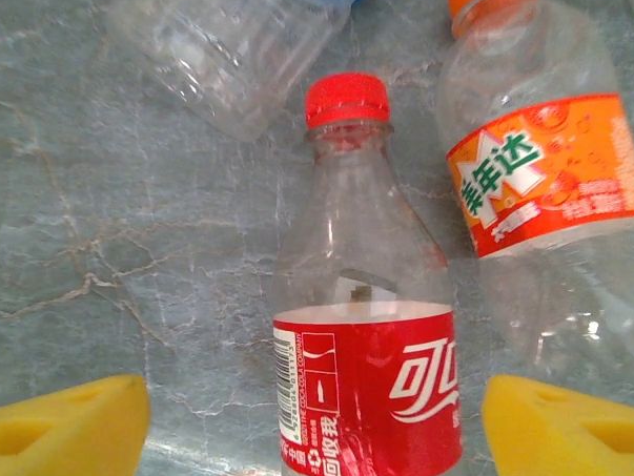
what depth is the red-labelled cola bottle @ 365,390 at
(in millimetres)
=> About 114mm.
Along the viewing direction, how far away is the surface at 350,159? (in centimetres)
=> About 14.3cm.
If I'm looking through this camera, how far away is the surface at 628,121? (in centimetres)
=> About 18.0cm.
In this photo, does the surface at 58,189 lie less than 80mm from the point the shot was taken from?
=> No.
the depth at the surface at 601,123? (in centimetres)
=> About 12.8cm.
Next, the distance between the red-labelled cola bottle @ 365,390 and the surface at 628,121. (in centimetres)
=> About 16.8cm.
